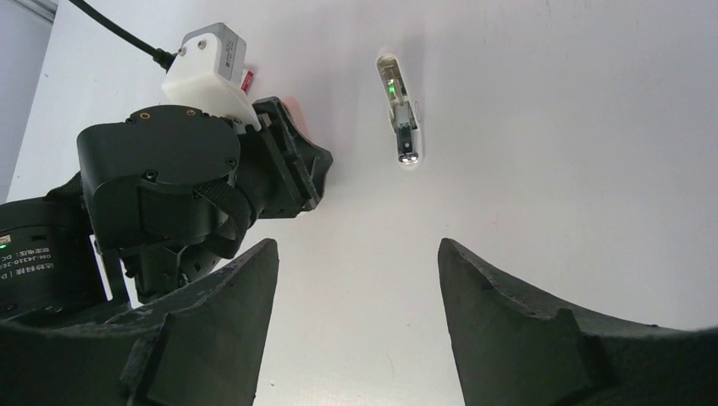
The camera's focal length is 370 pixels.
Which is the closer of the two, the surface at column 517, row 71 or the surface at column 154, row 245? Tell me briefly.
The surface at column 154, row 245 is closer to the camera.
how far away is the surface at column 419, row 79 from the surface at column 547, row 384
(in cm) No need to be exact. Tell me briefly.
It's about 35 cm.
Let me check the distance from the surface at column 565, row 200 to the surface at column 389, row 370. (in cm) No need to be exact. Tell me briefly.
Straight line: 21 cm.
